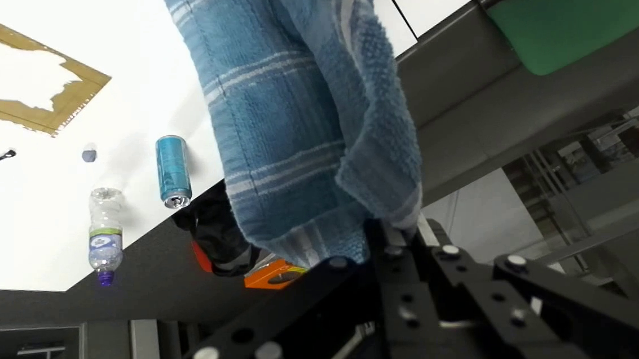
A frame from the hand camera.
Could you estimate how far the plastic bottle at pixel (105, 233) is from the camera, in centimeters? Somewhere near 91.7 centimeters.
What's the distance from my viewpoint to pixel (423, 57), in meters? Approximately 1.418 meters.
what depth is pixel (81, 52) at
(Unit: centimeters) Looks like 66.5 centimeters.
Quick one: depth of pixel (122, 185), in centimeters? 100.0 centimeters, roughly.
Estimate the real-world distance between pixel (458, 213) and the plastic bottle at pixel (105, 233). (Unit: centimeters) Looks like 200.6 centimeters.
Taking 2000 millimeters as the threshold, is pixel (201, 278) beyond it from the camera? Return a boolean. True
